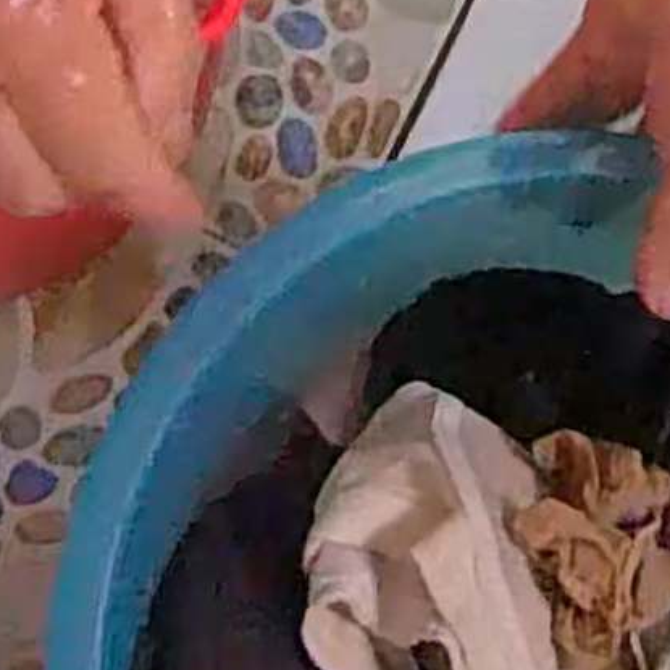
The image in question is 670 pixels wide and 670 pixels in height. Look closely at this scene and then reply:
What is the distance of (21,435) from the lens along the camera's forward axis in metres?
0.725

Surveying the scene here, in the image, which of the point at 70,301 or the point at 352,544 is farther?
the point at 70,301

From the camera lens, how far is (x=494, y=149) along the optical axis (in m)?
0.421

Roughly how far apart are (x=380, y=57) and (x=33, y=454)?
0.980 ft

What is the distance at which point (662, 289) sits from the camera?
40.4 cm

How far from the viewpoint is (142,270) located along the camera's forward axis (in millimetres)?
725

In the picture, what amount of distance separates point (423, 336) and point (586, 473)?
11.7 cm

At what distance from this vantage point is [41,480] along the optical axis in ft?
2.368

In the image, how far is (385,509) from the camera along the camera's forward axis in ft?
1.417

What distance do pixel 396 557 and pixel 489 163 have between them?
133 mm

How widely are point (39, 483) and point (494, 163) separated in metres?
0.394

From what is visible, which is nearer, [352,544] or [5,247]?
[352,544]

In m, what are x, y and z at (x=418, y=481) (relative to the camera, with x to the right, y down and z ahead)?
(0.029, 0.049, 0.434)

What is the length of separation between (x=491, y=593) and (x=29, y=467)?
0.387m

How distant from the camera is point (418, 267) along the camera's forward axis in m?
0.528

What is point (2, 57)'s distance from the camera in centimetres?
28.0

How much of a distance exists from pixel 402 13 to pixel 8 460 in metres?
0.339

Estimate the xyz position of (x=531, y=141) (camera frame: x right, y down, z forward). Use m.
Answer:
(0.066, -0.064, 0.416)

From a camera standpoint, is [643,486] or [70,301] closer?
[643,486]

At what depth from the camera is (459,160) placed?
0.422 m

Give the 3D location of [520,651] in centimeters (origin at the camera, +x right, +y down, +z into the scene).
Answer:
(5.8, 9.7, 40.1)
